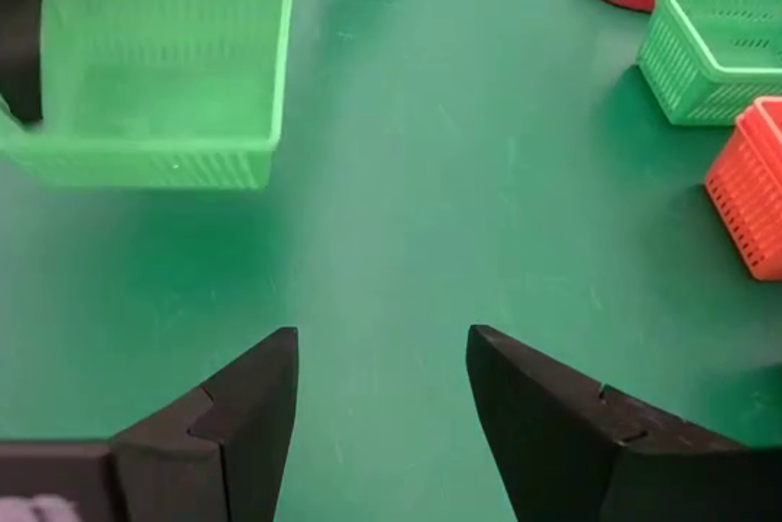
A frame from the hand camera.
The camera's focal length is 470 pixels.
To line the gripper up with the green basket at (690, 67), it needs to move 25.6 centimetres right.
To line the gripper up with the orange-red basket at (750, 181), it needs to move 26.2 centimetres right.
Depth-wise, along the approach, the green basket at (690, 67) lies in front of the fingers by 28.4 centimetres.
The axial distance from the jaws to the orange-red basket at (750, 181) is 21.0 centimetres.
